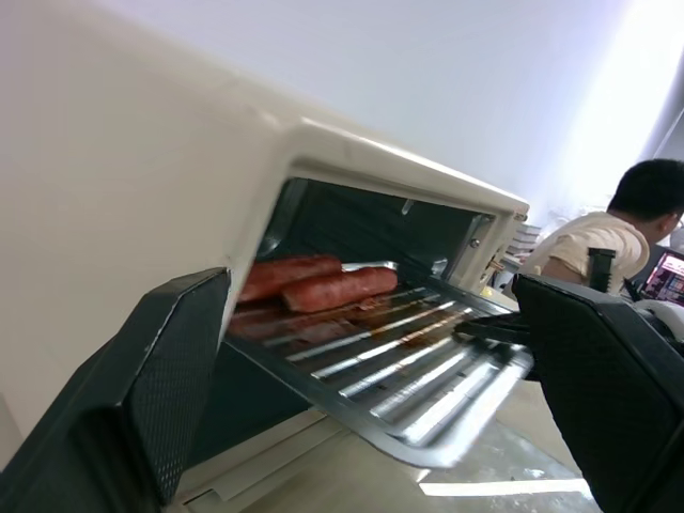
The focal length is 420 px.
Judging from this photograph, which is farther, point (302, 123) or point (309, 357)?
point (309, 357)

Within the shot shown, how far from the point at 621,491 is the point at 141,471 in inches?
2.88

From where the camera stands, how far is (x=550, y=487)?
34.3cm

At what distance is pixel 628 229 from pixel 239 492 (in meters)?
1.189

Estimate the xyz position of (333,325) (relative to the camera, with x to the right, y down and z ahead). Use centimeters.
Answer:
(-0.4, 4.0, 25.3)

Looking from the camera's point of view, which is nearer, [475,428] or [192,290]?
[192,290]

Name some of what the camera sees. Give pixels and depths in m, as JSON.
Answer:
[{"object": "person", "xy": [609, 229], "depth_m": 1.068}, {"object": "tray", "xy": [428, 373], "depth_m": 0.211}]

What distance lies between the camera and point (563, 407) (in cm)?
7.8

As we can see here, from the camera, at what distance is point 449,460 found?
0.144 m

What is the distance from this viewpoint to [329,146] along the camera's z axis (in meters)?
0.135

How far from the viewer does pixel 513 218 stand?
14.90 inches

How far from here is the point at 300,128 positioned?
0.122m

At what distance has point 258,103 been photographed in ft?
0.410

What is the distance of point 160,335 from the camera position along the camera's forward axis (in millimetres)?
66

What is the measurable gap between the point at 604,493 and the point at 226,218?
106 mm

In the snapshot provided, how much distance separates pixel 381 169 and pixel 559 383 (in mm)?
110

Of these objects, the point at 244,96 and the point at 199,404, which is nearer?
the point at 199,404

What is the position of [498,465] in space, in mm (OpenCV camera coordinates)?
(130, 172, 347)
